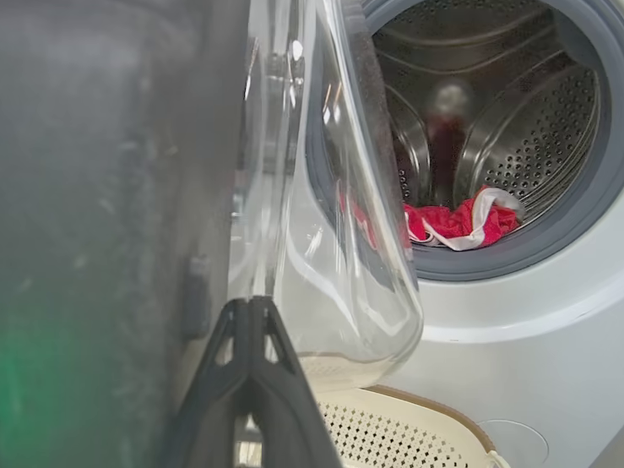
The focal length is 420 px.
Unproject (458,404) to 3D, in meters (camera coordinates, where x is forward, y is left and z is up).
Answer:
(0.552, -0.186, -0.220)

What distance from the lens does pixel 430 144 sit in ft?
2.36

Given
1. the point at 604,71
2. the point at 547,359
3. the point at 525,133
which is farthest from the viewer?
the point at 525,133

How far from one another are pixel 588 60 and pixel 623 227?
0.540 ft

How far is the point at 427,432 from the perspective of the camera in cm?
54.8

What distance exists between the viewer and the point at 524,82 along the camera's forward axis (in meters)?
0.62

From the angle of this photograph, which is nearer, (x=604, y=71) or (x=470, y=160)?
(x=604, y=71)

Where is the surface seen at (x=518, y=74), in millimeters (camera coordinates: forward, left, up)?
(615, -290, 225)

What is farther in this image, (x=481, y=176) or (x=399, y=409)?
(x=481, y=176)

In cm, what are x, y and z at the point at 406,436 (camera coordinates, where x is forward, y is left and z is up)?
(56.0, -12.4, -26.9)

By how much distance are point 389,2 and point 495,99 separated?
324 millimetres

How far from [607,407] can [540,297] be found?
15.3 centimetres

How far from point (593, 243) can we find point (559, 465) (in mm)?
303

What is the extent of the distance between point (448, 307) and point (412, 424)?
16.7 centimetres

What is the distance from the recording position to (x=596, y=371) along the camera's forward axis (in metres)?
0.48

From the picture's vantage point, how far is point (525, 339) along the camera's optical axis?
1.598 ft

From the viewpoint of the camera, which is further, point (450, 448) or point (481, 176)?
point (481, 176)

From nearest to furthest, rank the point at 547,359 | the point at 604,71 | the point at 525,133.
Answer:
the point at 604,71 → the point at 547,359 → the point at 525,133

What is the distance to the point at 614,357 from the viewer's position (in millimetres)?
469

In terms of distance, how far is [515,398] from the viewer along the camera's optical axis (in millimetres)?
525

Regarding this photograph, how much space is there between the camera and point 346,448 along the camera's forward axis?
1.908 feet

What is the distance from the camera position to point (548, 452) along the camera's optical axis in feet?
1.79

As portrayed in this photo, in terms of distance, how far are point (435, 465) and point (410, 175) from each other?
444 mm
